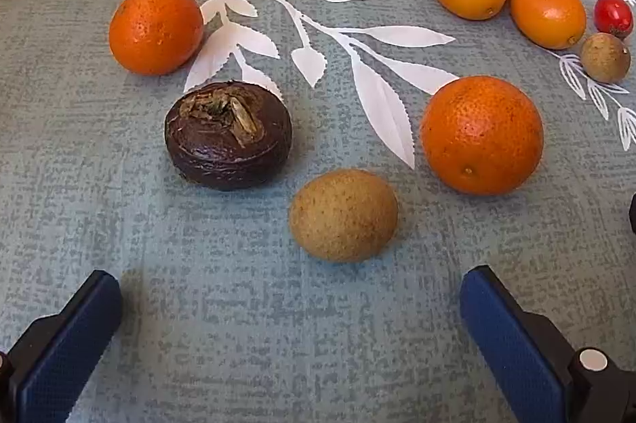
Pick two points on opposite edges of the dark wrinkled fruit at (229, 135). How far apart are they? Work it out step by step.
Actual span: about 3.8 cm
Endpoints: (166, 143), (291, 129)
Span in pixels = sqrt((291 - 166)^2 + (143 - 129)^2) = 126 px
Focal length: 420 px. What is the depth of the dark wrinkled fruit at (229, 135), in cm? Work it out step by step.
Distance = focal length * actual span / span in pixels = 420 * 3.8 / 126 = 12.7 cm
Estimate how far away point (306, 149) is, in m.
0.140
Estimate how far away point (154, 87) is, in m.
0.160
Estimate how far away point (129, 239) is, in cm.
11.8
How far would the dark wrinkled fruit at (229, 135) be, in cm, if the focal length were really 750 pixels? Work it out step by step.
Distance = focal length * actual span / span in pixels = 750 * 3.8 / 126 = 22.6 cm
